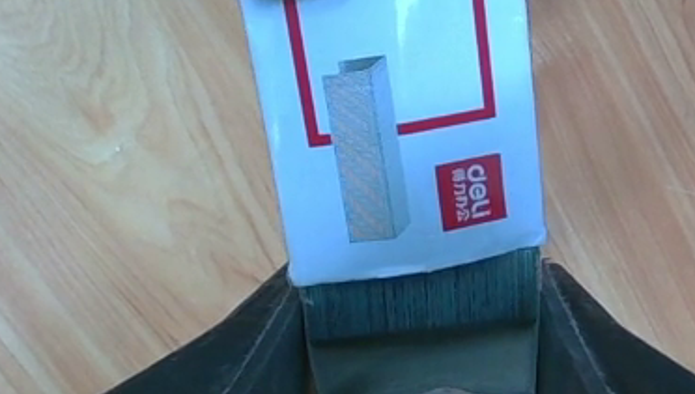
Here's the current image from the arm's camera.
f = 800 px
depth at the grey strip seen at 421,351 ... 12.2 cm
3D dist the spot at 303,0 to the grey strip seen at 421,351 ... 5.5 cm
measured depth of the spot at 344,64 ... 10.8 cm
measured distance the spot at 312,290 to the spot at 397,210 ... 1.8 cm
the spot at 303,0 distance from viewpoint ... 10.5 cm
